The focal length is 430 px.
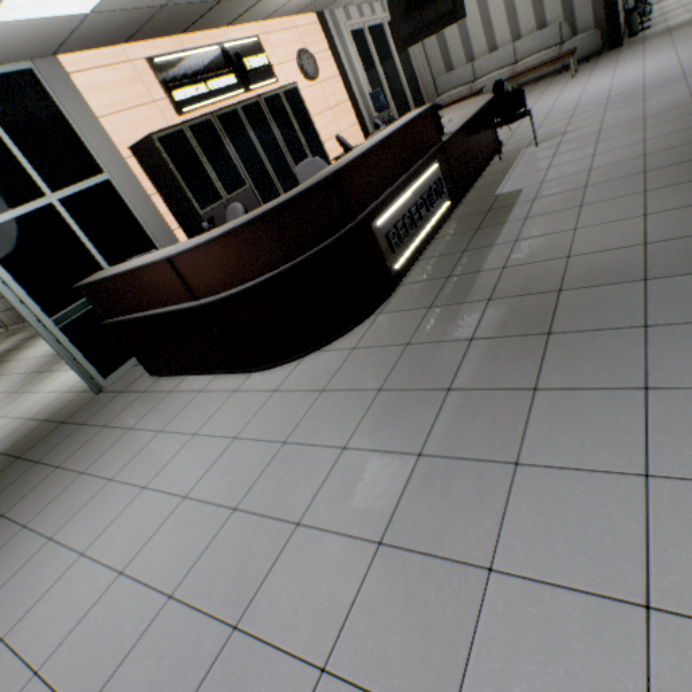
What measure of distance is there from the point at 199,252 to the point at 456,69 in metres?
12.9

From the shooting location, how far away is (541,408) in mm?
2087

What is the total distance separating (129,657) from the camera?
2.00 metres

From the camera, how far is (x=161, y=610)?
2.14m

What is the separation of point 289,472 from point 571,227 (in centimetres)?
304

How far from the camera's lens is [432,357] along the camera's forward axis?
2875mm

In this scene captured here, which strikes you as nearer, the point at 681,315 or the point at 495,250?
the point at 681,315

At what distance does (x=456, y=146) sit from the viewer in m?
5.49

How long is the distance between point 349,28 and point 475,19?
13.9 ft

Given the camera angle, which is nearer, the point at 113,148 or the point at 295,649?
the point at 295,649

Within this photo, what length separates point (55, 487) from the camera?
3753mm

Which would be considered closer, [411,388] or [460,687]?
[460,687]

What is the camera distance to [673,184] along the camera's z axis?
3.38m

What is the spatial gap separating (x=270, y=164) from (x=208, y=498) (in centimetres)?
571

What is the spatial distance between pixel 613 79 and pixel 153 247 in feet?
28.1

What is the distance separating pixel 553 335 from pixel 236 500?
2.12m

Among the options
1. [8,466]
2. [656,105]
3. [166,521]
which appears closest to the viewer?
[166,521]

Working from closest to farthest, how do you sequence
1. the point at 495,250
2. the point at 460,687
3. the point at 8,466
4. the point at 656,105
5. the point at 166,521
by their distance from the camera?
the point at 460,687, the point at 166,521, the point at 495,250, the point at 8,466, the point at 656,105

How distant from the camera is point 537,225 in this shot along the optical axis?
3.87 m

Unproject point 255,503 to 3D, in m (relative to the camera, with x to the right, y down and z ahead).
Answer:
(-0.50, 0.89, 2.47)

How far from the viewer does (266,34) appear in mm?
7813

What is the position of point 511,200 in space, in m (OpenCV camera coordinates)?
(1.88, -1.64, 4.71)

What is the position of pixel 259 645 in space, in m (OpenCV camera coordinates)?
(-0.34, 1.21, 1.75)
